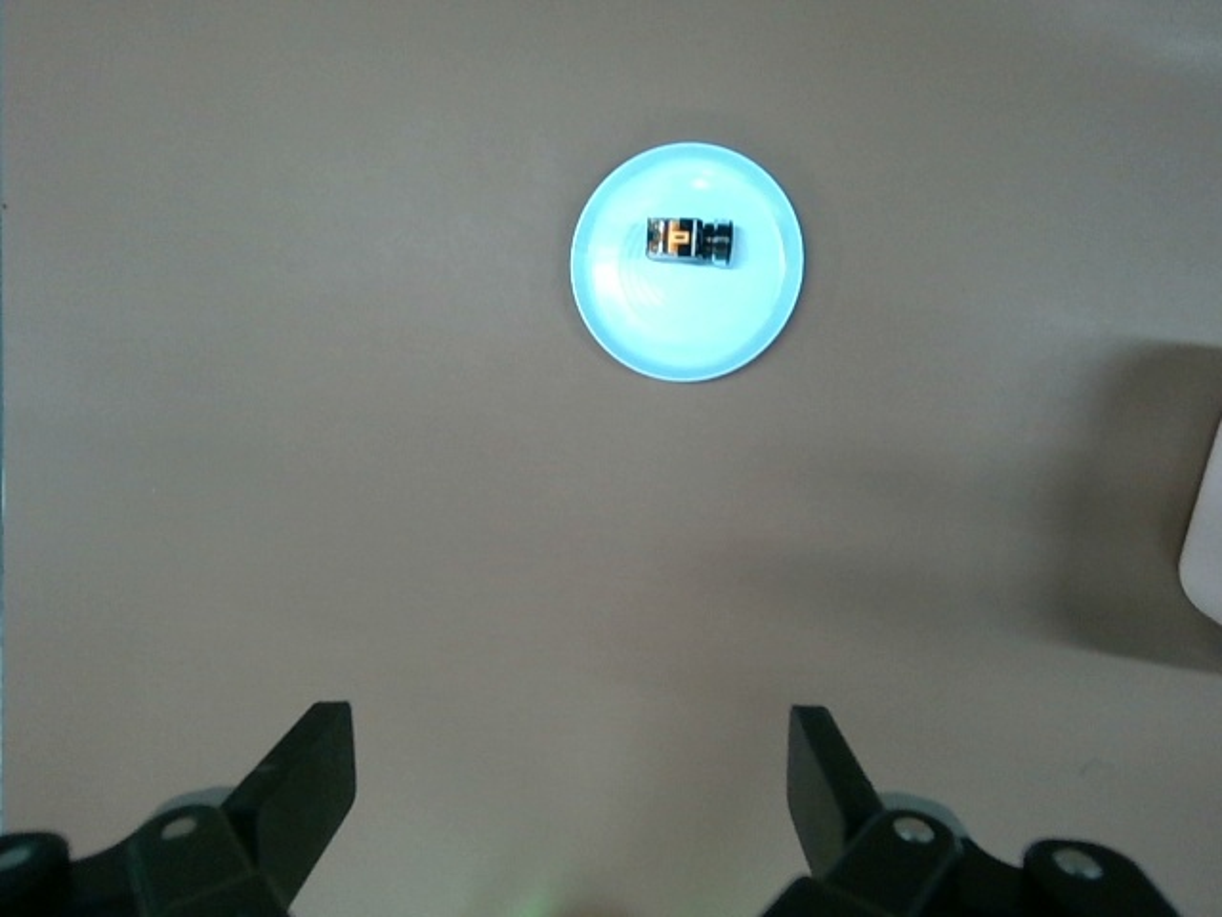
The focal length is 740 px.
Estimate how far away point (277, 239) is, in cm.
64.7
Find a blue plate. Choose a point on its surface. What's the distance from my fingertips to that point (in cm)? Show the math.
Where the fingertips would meet: pixel (570, 746), depth ≈ 16.4 cm
Blue plate: pixel (680, 323), depth ≈ 61.1 cm
Forward = object depth - fingertip depth = 61.1 - 16.4 = 44.7 cm
Right of the fingertips ≈ 6.3 cm
Down from the fingertips ≈ -18.0 cm
Total distance = √(forward² + right² + down²) = √(44.7² + 6.3² + (-18.0)²) = 48.6 cm
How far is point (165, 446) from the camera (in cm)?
69.2
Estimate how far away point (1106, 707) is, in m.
0.622
